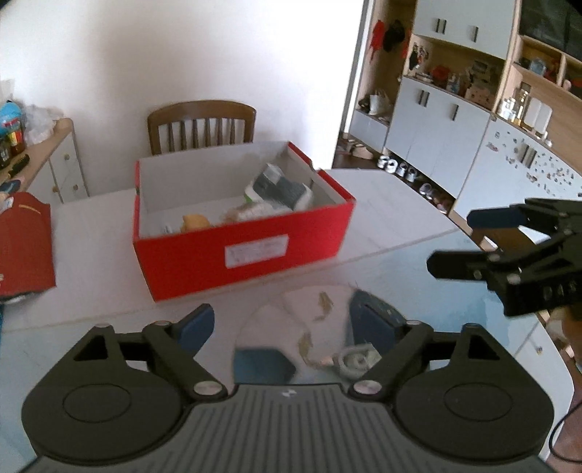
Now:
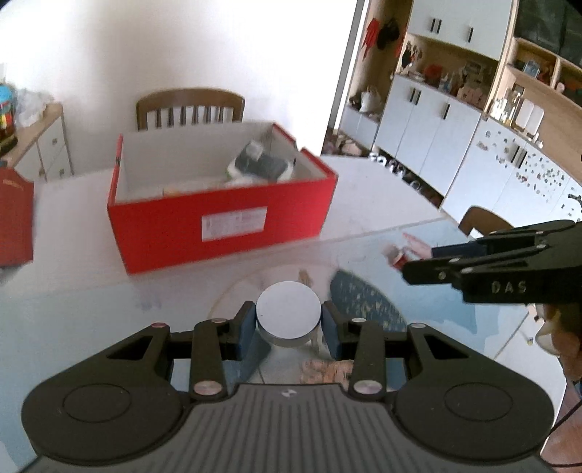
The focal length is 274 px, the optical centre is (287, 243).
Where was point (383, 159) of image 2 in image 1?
[394, 162]
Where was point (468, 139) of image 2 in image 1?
[478, 140]
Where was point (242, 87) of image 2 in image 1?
[253, 97]
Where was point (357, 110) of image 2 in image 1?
[366, 113]
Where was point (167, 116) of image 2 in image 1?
[179, 129]
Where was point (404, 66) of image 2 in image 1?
[411, 68]
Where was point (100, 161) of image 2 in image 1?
[114, 175]
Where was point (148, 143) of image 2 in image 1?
[165, 168]
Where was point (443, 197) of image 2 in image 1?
[455, 199]
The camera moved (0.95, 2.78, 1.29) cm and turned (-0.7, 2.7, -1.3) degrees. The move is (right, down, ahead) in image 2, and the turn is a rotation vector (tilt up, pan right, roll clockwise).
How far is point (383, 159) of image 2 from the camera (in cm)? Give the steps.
In image 1: (394, 162)
Lens distortion: too large to triangulate
Depth ≈ 249.6 cm
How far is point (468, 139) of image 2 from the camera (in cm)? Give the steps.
In image 1: (478, 140)
Lens distortion: too large to triangulate
Depth ≈ 163.4 cm
